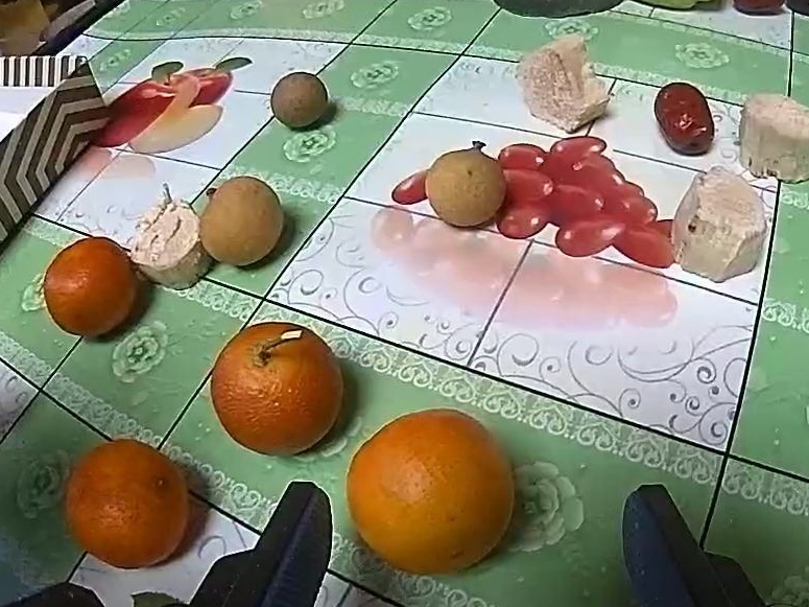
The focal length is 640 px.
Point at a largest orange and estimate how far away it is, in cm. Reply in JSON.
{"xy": [431, 486], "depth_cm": 11.3}
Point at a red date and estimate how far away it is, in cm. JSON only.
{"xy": [680, 109], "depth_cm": 19.6}
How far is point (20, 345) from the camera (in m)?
0.186
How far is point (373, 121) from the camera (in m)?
0.233
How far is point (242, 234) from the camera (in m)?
0.179
